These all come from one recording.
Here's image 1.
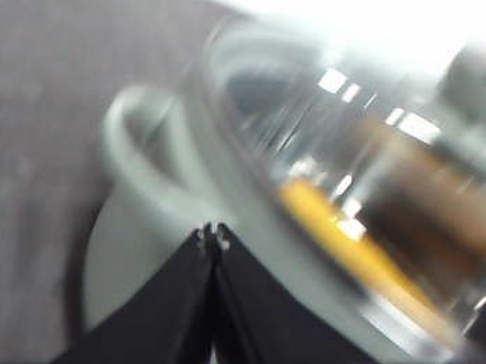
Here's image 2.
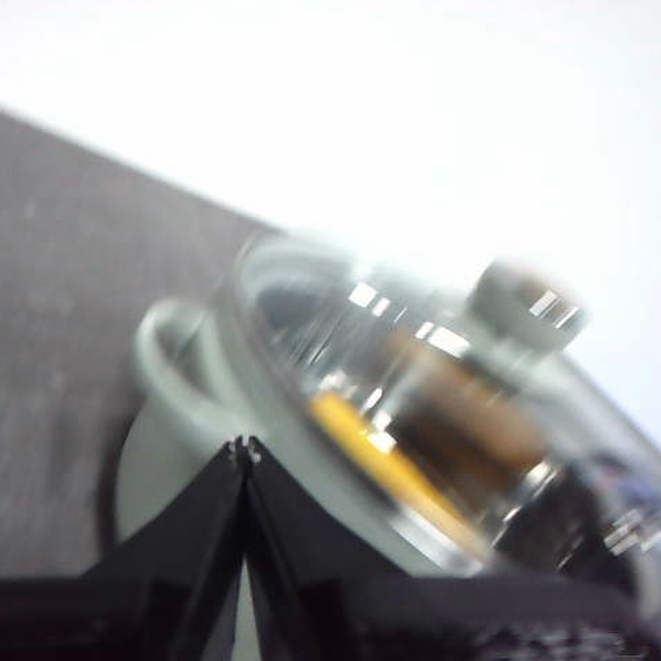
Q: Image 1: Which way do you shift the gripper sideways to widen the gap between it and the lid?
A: left
